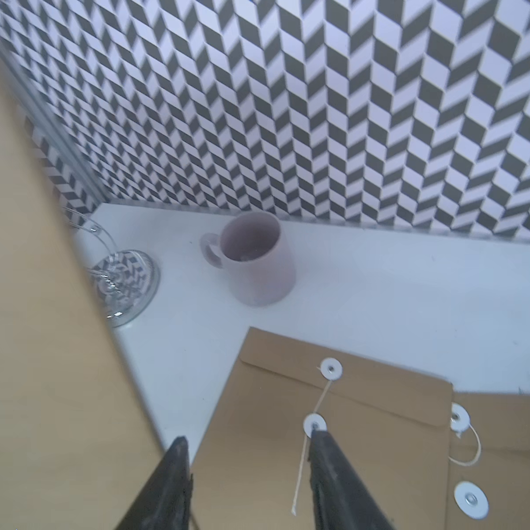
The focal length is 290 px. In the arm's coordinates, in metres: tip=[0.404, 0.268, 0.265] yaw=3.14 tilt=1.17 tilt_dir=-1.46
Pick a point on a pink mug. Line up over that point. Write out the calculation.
Pink mug: at (259, 266)
Going straight down, the gripper lands at: (301, 509)
Error right in the image ≈ -0.014 m
Error up in the image ≈ 0.228 m
Image right, in the arm's axes = (cos(yaw), sin(yaw)) = (cos(3.14), sin(3.14)) = (-1.000, 0.002)
Image up, in the arm's axes = (-sin(yaw), cos(yaw)) = (-0.002, -1.000)
Move = error right × image right + error up × image up = -0.014 × (-1.000, 0.002) + 0.228 × (-0.002, -1.000) = (0.014, -0.228) m
New position = tip + move = (0.404, 0.268) + (0.014, -0.228) = (0.418, 0.040) m
Length of the move = √(0.014² + (-0.228)²) = 0.228 m
Lined up already (within 0.02 m)? 0.228 ≥ 0.02, so no
